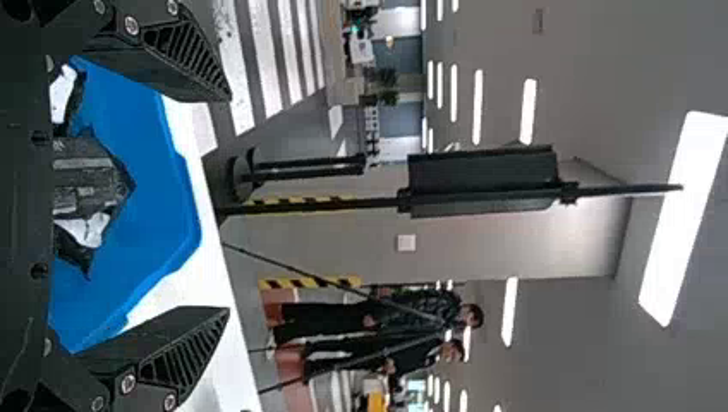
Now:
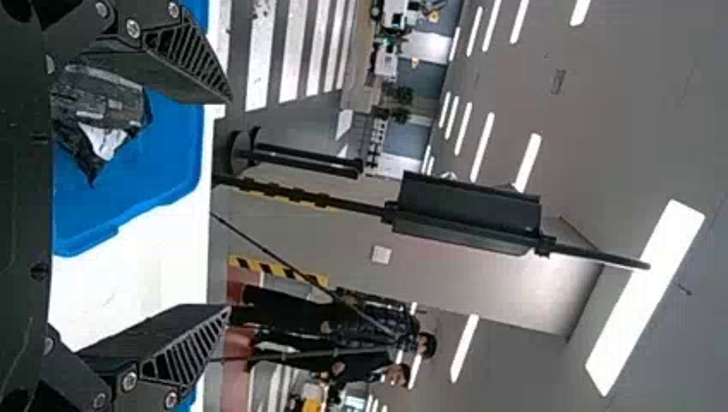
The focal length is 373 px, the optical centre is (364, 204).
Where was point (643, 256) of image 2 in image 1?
[671, 178]
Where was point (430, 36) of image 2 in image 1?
[397, 11]
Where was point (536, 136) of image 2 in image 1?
[531, 82]
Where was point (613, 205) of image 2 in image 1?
[628, 132]
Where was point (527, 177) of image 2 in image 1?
[532, 127]
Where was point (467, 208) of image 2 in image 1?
[481, 176]
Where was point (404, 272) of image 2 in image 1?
[434, 253]
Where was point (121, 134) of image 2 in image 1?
[103, 216]
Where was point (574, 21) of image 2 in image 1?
out of view
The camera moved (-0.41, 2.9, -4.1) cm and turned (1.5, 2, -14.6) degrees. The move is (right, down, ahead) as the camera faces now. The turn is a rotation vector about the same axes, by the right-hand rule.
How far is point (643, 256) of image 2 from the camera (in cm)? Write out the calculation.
Match in image 1: (671, 178)
Lens distortion: small
Without the rotation = (671, 178) rotated by (-1.5, -2, 14.6) degrees = (646, 263)
Disparity in y = 263 − 256 = 7 px, too small to triangulate
Depth ≈ 220.7 cm
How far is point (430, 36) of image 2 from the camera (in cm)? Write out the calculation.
Match in image 1: (397, 11)
Lens distortion: small
Without the rotation = (397, 11) rotated by (-1.5, -2, 14.6) degrees = (429, 37)
Disparity in x = 429 − 430 = -1 px, too small to triangulate
Depth ≈ 981.8 cm
